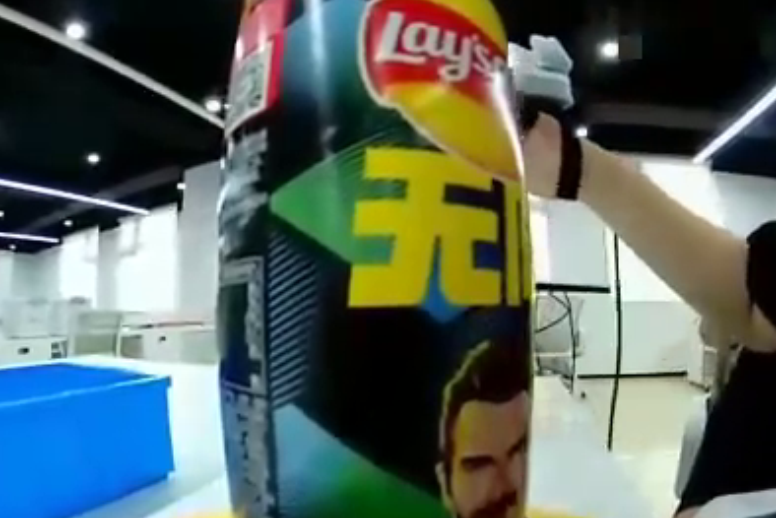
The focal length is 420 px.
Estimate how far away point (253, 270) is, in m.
0.06
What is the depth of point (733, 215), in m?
3.71
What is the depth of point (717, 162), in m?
3.72
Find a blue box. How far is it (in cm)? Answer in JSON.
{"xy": [54, 418], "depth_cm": 17.2}
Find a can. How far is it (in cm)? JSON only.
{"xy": [377, 257], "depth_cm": 5.7}
